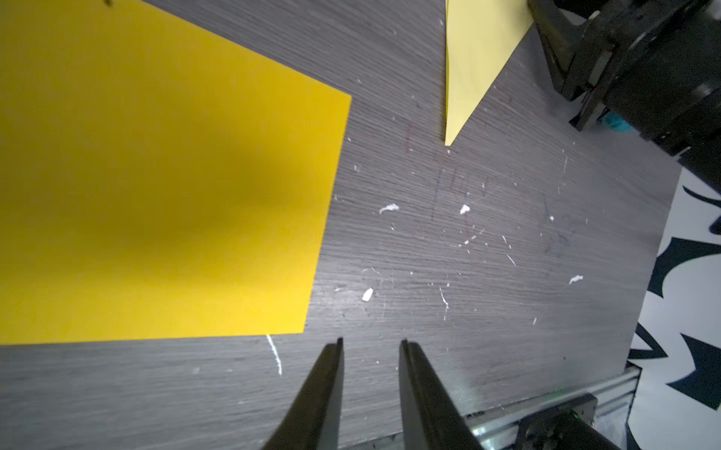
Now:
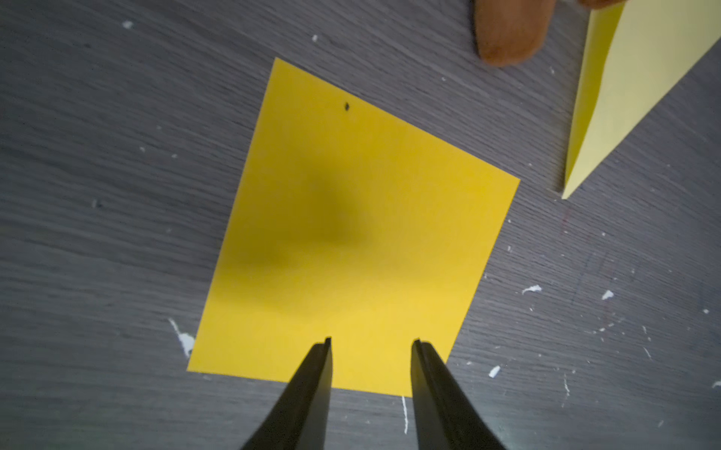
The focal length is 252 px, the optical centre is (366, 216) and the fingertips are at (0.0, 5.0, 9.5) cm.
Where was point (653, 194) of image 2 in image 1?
[486, 113]
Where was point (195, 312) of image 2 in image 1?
out of view
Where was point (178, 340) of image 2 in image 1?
out of view
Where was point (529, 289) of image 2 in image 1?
[386, 208]
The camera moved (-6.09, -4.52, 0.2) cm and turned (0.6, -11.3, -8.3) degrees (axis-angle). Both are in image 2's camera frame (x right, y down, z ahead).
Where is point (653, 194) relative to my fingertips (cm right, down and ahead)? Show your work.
Match in image 1: (486, 113)
Lens distortion: small
With the camera's turn undone = (486, 113) rotated by (-0.6, 11.3, 8.3) degrees = (570, 127)
Disparity in x = 570 - 653 = -83 px
Pixels from centre = 570 - 366 = 204 px
Depth = (focal length * move right - pixels from centre * move ahead) / disparity = (252 * (-6.09) - 204 * 0.2) / (-83) = (-1534.68 - 40.8) / (-83) = -1575.48 / (-83) = 19.0 cm
Right of the camera = (x - centre x) * depth / focal length = (653 - 366) * 19.0 / 252 = 21.6 cm
Down from the camera = (y - centre y) * depth / focal length = (194 - 216) * 19.0 / 252 = -1.7 cm
From the fingertips = (right, down, depth) - fingertips = (21.6, -1.7, 19.0) - (0.0, 5.0, 9.5) = (21.6, -6.7, 9.5) cm
Between the fingers? no
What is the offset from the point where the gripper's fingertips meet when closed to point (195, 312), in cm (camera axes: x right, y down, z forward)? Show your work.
Match in image 1: out of view, so can't triangulate
Depth by eye: about 11.8 cm
Right of the camera: about -8.1 cm
Down from the camera: about 4.2 cm
From the fingertips = (right, down, depth) - fingertips = (-8.1, 4.2, 11.8) - (0.0, 5.0, 9.5) = (-8.1, -0.8, 2.3) cm
Between the fingers? no
